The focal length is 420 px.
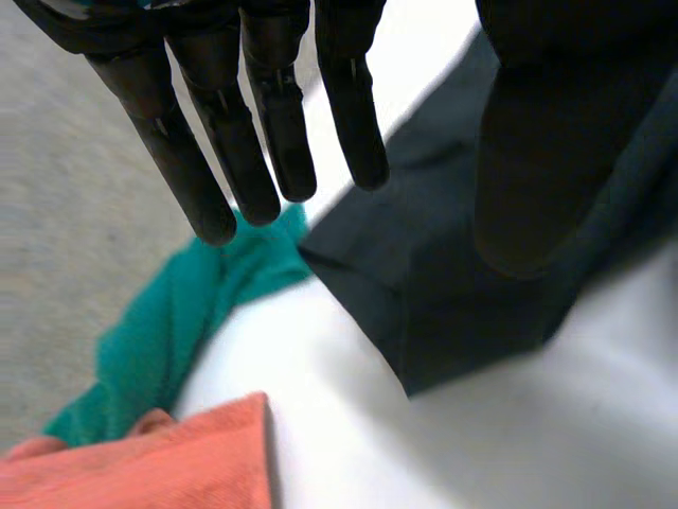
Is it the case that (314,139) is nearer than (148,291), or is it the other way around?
(148,291)

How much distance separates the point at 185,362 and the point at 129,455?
0.118 metres

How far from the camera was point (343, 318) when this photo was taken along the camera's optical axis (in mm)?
281

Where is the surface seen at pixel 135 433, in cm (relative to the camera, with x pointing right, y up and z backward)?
(-14.5, -12.3, -29.1)

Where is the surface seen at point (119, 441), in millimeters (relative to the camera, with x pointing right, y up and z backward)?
(-145, -120, -270)

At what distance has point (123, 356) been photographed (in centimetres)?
31.0

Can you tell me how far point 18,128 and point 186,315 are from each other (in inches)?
13.87

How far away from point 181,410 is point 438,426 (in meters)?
0.240

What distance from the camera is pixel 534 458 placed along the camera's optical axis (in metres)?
0.157

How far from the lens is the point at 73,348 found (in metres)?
0.558

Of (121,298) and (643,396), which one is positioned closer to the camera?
(643,396)

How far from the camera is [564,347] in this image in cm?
17.4

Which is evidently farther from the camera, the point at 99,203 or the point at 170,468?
the point at 99,203

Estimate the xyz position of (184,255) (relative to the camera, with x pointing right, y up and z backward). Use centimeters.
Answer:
(-14.0, 0.3, -37.4)

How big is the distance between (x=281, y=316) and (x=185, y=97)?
0.416 m

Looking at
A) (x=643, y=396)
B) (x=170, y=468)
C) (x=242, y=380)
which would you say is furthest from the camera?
(x=242, y=380)

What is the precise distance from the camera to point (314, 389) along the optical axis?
0.847 feet

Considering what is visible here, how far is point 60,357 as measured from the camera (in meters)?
0.551

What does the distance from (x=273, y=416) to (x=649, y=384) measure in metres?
0.202

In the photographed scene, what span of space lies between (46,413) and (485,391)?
0.605m

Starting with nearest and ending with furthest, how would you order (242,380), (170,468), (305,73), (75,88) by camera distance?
(170,468)
(242,380)
(75,88)
(305,73)

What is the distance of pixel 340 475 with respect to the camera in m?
0.208

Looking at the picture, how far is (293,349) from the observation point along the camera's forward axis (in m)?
0.295
